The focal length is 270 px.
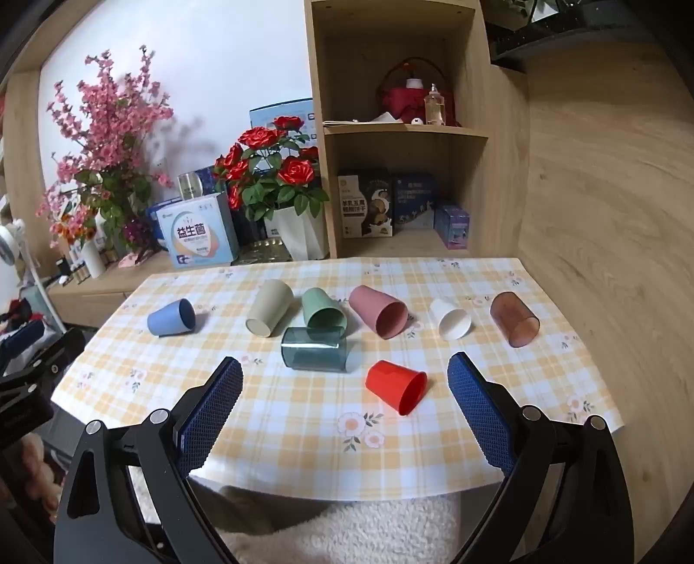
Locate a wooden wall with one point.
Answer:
(607, 217)

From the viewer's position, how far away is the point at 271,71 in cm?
73.6

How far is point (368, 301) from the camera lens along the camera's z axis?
46.7 cm

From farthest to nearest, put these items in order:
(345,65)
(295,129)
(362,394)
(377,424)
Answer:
(345,65) > (295,129) > (362,394) > (377,424)

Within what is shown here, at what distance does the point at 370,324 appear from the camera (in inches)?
17.79

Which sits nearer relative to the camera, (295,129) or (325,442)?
(325,442)

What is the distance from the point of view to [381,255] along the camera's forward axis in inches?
31.43

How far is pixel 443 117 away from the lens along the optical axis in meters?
0.59

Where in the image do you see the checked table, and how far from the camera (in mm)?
(304, 434), 321 mm

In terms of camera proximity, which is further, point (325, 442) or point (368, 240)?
point (368, 240)

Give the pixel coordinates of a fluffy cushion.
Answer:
(347, 529)

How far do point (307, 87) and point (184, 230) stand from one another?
26.62 inches

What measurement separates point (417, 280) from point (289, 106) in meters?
0.71

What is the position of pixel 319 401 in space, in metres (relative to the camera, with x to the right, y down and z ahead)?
(-0.035, 0.166, 0.368)

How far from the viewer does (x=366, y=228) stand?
0.90 metres

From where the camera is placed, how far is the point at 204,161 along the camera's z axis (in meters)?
0.94

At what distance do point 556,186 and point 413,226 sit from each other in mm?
565

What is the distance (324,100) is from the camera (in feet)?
1.82

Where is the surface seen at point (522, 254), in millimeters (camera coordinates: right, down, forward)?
(516, -94, 642)

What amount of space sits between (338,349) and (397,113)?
708mm
